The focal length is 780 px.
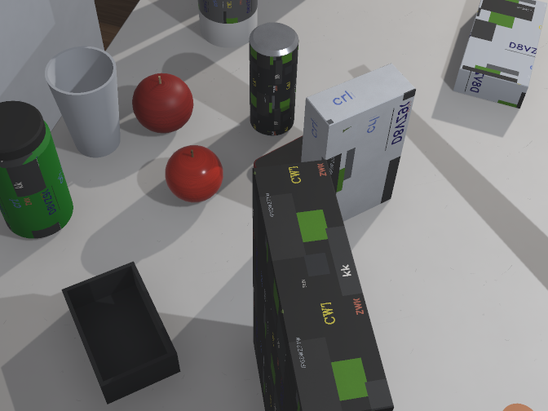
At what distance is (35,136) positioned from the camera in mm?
730

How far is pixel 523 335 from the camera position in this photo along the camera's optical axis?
2.536ft

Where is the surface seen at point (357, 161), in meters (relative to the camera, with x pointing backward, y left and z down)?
(-0.774, -0.083, -0.044)

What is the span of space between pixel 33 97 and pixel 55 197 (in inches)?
23.49

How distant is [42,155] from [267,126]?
0.886ft

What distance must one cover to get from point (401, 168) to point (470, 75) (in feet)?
0.514

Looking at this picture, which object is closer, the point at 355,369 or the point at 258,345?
the point at 355,369

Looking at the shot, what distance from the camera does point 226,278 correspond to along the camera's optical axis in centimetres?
80.7

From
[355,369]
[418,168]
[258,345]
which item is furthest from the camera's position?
[418,168]

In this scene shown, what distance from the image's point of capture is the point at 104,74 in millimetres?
865

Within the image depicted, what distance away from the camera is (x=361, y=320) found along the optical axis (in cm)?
47.7

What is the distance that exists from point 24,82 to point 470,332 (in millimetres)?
863

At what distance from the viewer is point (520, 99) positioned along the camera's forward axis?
948 mm

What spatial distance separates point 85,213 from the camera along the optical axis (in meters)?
0.853

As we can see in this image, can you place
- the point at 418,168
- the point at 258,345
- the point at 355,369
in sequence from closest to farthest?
the point at 355,369
the point at 258,345
the point at 418,168

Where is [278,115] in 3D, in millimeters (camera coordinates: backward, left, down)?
(-892, -5, -103)

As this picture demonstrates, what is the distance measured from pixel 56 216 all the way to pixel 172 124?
16.9 cm

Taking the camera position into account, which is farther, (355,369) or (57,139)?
(57,139)

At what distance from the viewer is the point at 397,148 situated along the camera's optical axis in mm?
797

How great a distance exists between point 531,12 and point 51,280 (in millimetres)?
686

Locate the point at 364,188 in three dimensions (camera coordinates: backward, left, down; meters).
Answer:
(-0.823, -0.096, -0.018)

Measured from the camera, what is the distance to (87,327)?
768 millimetres
